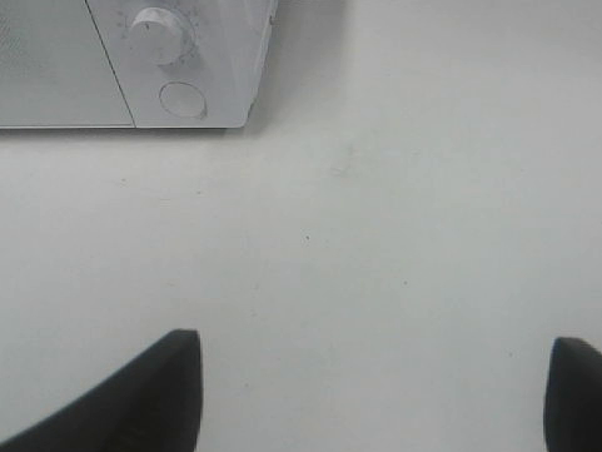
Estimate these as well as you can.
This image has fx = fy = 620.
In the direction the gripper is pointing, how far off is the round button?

About 15.5 inches

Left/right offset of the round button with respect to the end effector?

Left: 5.7 inches

